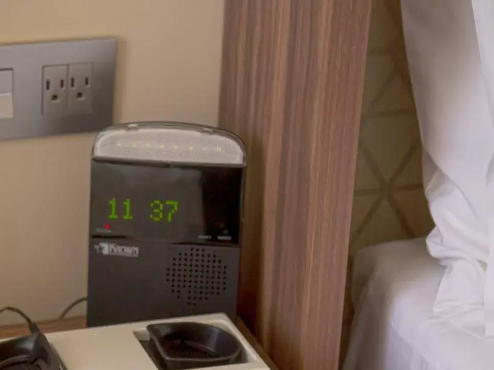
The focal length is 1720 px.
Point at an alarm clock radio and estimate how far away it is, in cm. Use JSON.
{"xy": [165, 221], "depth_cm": 150.0}
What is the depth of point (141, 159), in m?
1.489
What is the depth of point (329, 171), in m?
1.384
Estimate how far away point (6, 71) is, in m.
1.524
